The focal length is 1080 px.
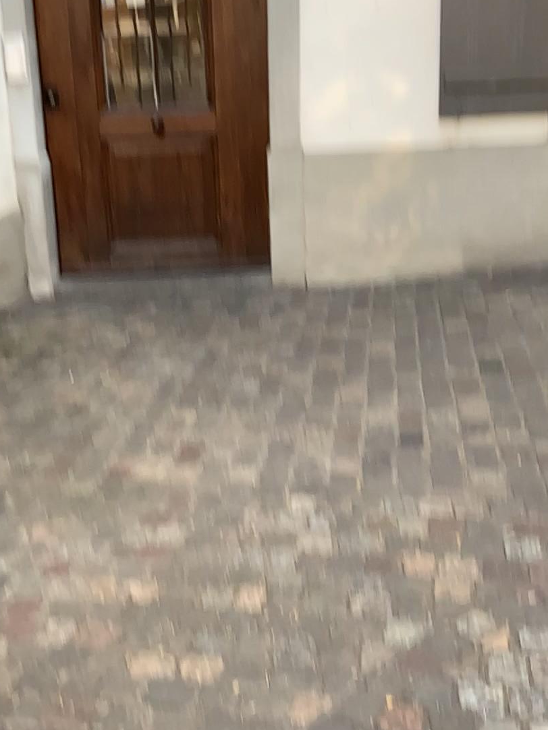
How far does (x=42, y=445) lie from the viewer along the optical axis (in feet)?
11.9

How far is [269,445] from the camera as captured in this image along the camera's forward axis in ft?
11.5

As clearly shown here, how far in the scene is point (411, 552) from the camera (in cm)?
280

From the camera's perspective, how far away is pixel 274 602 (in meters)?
2.61

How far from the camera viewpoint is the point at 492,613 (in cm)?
252

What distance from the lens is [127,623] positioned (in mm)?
2559

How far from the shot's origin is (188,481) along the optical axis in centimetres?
330

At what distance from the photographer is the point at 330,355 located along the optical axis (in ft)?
14.2

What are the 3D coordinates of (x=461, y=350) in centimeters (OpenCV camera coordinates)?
(73, -6, 425)

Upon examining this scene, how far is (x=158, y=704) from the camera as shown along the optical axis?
2263 millimetres
